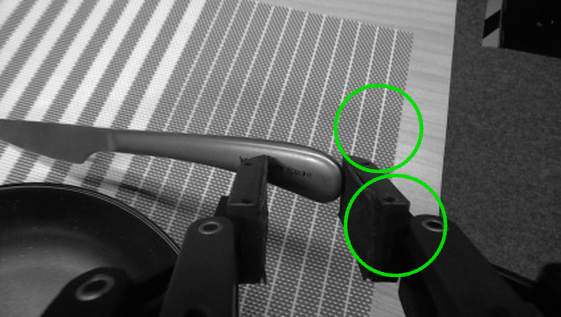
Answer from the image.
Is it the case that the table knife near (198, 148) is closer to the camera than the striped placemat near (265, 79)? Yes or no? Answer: yes
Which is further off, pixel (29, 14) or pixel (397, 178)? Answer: pixel (29, 14)
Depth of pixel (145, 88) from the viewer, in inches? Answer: 7.5
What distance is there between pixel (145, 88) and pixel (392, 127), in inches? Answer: 6.4
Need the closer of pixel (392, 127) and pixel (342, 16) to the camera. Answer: pixel (392, 127)
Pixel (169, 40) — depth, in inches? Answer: 7.9
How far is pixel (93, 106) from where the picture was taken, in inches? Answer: 7.3
